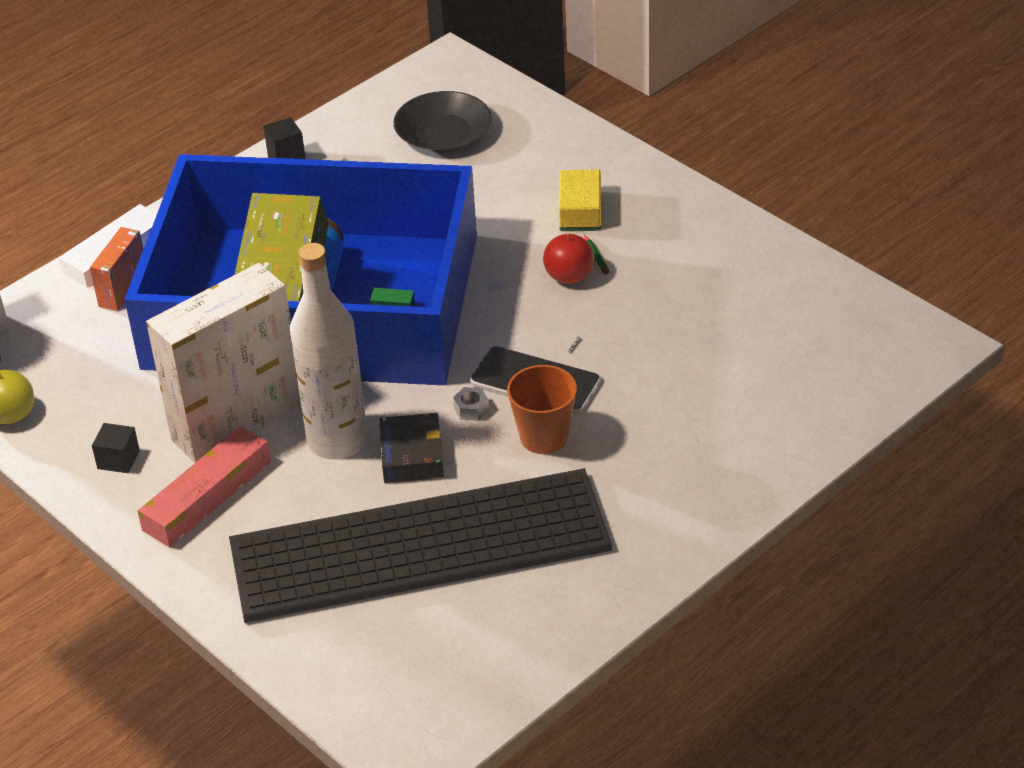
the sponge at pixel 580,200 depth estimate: 300 cm
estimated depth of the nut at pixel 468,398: 277 cm
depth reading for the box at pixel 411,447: 268 cm
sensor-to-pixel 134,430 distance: 271 cm
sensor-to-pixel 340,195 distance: 298 cm
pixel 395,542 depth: 259 cm
